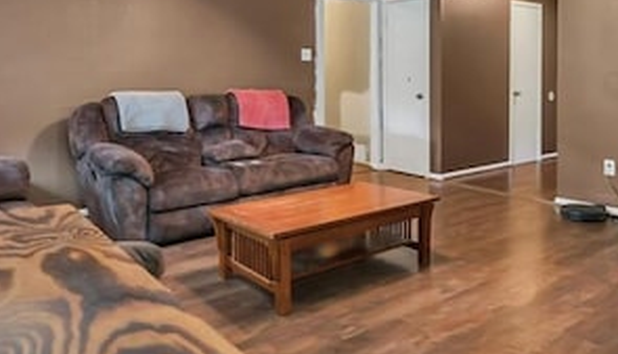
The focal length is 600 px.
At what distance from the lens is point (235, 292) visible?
121 inches

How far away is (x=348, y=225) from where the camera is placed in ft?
9.99

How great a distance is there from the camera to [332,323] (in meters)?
2.69

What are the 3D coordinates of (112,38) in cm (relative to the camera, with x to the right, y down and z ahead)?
(-153, -108, 467)

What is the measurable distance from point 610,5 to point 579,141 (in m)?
1.09

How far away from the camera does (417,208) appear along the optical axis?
11.0 feet

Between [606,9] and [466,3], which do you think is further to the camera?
[466,3]

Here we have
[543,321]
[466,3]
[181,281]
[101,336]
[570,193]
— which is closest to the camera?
[101,336]

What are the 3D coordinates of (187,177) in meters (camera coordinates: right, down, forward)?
(-0.80, -0.01, 3.99)

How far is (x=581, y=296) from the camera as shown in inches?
118

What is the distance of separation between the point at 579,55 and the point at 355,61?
294 cm

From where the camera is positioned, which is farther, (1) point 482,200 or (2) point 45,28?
(1) point 482,200

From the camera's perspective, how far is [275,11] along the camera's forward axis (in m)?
5.61

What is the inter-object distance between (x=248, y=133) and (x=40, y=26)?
1735 mm

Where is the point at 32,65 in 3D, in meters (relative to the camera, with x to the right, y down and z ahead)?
(-1.99, -0.81, 4.35)

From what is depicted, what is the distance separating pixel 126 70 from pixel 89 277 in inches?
167

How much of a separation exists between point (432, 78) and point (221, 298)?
391cm

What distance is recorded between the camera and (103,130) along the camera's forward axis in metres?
4.34

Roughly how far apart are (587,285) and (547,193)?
8.01 feet

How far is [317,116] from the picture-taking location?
6099mm

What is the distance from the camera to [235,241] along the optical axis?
3.21 meters

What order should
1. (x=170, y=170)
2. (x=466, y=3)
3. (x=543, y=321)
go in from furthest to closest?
(x=466, y=3)
(x=170, y=170)
(x=543, y=321)

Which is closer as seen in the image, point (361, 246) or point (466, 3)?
point (361, 246)
